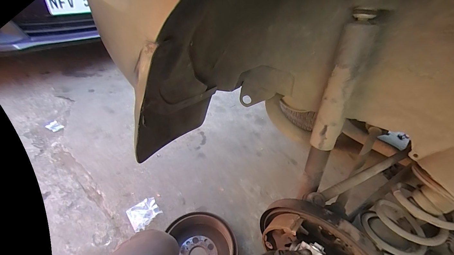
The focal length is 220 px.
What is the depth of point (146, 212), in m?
0.854
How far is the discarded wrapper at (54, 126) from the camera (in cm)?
122.9
